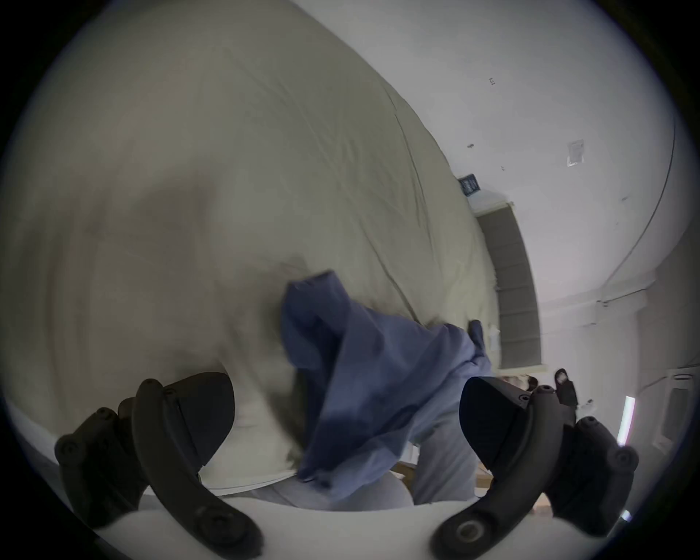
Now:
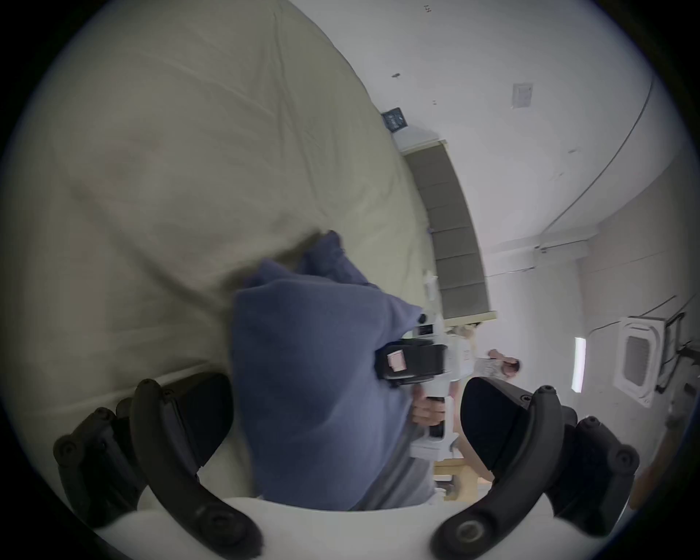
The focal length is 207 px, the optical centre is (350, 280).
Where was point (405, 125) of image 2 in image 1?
[478, 189]
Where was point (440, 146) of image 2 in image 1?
[508, 207]
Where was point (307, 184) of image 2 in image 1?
[439, 277]
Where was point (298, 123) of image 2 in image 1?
[433, 238]
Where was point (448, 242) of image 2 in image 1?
[512, 300]
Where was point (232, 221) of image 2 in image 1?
[425, 300]
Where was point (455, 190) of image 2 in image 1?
[520, 251]
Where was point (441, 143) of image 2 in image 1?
[508, 205]
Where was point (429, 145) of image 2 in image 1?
[498, 207]
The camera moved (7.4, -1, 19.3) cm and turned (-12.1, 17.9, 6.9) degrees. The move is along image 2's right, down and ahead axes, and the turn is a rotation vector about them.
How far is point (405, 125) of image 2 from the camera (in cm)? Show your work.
Match in image 1: (478, 189)
Lens distortion: too large to triangulate
Estimated depth ≈ 104.4 cm
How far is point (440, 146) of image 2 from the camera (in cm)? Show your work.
Match in image 1: (508, 207)
Lens distortion: too large to triangulate
Estimated depth ≈ 112.0 cm
